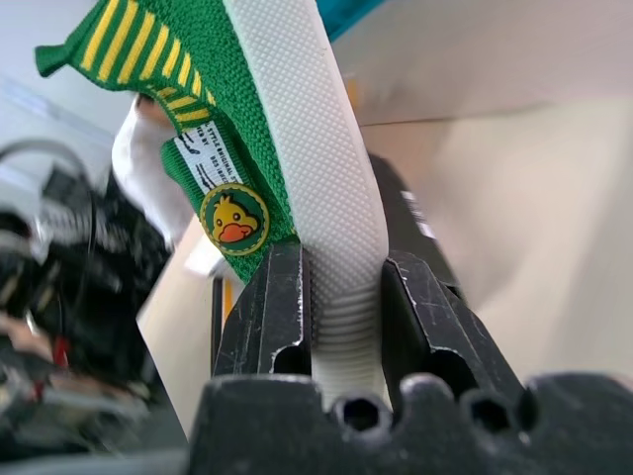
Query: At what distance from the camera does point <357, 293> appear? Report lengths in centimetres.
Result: approx. 8.5 cm
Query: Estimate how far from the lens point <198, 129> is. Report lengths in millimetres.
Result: approx. 122 mm
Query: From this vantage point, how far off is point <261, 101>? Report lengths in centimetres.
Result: approx. 8.6 cm
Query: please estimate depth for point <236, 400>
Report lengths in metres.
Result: approx. 0.058 m
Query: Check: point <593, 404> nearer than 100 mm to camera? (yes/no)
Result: yes
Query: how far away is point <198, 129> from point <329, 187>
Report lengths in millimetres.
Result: approx. 59 mm
